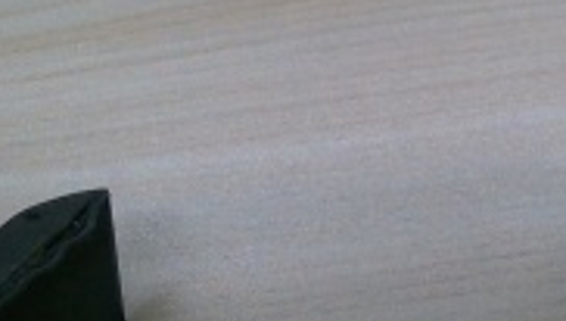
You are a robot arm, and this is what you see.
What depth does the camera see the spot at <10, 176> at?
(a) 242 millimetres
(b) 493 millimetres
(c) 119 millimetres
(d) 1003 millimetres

(c)

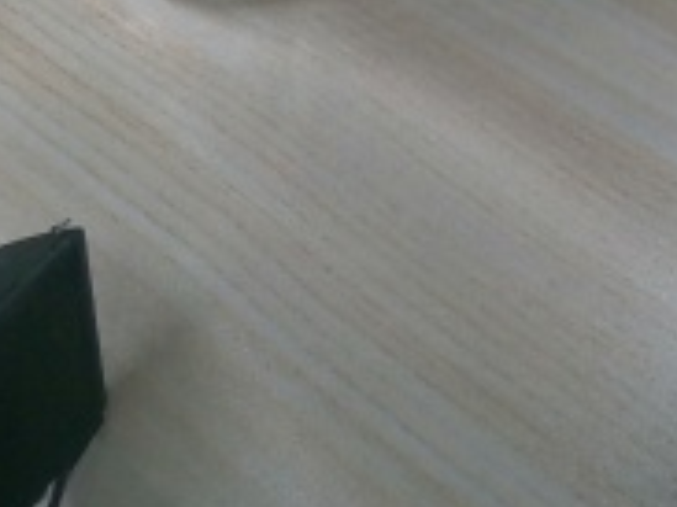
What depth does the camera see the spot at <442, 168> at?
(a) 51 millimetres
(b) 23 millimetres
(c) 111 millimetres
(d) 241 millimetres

(c)

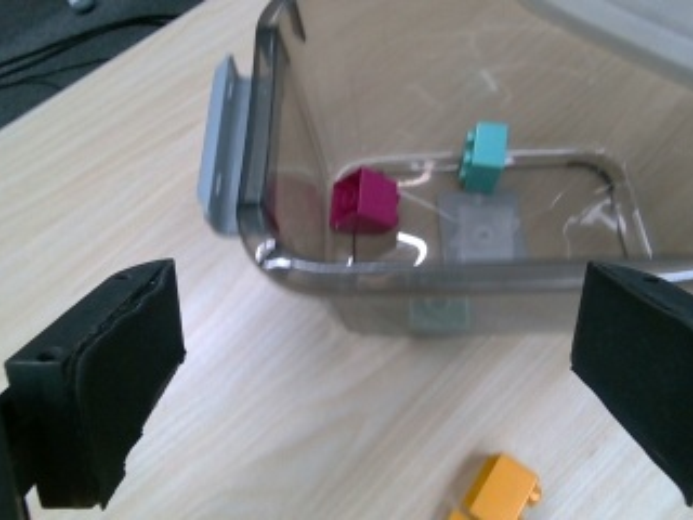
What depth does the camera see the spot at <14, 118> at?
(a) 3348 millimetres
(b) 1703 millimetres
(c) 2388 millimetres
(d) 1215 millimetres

(d)

